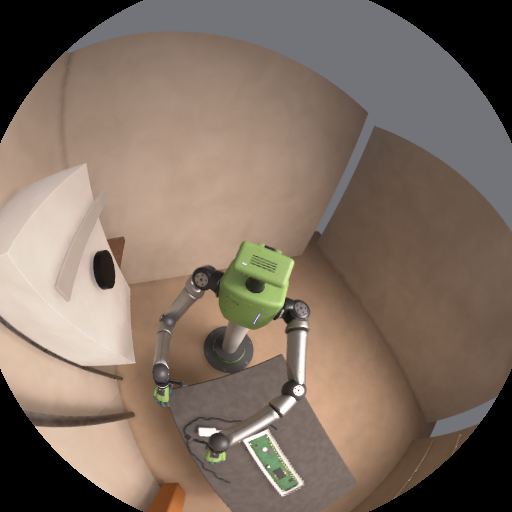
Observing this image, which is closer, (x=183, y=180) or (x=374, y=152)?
(x=183, y=180)

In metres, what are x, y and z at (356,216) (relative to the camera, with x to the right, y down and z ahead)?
(1.688, -0.663, 2.433)

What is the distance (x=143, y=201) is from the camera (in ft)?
4.007

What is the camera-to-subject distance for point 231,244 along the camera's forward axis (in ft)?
6.938

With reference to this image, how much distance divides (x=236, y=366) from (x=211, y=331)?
47.1 centimetres

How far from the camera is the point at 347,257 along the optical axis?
2.729m

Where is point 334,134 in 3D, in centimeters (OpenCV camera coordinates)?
(90.4, -139.9, 143.9)

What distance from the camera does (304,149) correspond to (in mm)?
1494

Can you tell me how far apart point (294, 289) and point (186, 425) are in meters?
2.181

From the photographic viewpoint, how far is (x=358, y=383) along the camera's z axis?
1491mm

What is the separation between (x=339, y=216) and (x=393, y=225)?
1.053 meters

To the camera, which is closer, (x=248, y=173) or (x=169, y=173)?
(x=169, y=173)

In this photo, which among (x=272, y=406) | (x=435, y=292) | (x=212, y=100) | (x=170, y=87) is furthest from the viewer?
(x=435, y=292)

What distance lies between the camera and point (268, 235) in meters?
2.284

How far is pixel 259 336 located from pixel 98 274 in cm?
173.6

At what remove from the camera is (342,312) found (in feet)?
7.599

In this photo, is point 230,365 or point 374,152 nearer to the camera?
point 230,365

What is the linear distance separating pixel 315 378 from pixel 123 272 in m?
2.640

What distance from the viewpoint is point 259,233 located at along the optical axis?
218.2 centimetres

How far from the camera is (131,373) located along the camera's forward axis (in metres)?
1.090

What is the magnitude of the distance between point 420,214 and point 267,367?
2540 mm

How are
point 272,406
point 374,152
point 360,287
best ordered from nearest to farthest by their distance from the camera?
point 272,406 → point 374,152 → point 360,287

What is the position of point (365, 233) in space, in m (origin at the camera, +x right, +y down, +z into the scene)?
(1.784, -0.367, 2.332)
